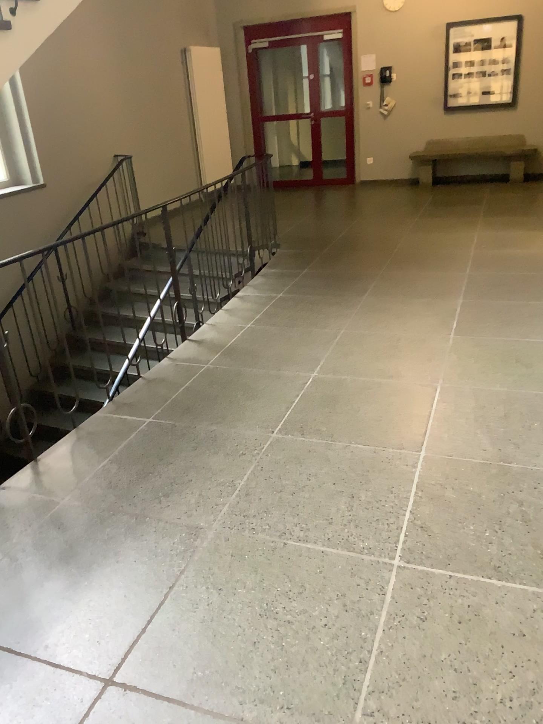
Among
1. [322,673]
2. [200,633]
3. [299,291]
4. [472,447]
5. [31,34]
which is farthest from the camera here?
[299,291]

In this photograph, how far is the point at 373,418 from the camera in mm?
2908

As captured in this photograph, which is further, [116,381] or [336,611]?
[116,381]

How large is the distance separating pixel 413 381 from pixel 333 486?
1.01 metres

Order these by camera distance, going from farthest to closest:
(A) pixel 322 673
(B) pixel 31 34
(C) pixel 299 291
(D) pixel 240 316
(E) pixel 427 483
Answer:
(C) pixel 299 291 > (D) pixel 240 316 > (B) pixel 31 34 > (E) pixel 427 483 > (A) pixel 322 673

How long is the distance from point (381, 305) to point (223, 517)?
2.47 m

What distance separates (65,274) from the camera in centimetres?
298

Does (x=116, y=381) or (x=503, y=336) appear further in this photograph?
(x=503, y=336)

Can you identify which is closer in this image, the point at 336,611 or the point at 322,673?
the point at 322,673

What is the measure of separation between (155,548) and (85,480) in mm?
595

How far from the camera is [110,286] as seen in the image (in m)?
3.50

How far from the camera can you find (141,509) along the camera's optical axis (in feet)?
7.90

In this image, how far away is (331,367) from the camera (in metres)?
3.47

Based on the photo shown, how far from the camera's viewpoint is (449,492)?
2.34 metres

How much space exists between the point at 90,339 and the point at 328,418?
1279 mm

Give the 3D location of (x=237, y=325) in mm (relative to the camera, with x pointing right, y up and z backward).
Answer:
(-230, 203, -4219)

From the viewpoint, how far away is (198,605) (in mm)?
1922

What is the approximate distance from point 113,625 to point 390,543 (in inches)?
37.7

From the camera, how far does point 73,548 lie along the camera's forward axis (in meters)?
2.22

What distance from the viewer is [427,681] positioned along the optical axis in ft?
5.30

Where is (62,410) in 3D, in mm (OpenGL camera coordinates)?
(-1025, -276, -2961)

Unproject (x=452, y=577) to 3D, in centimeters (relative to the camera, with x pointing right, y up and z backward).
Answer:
(59, -72, -193)

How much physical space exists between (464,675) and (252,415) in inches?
64.6
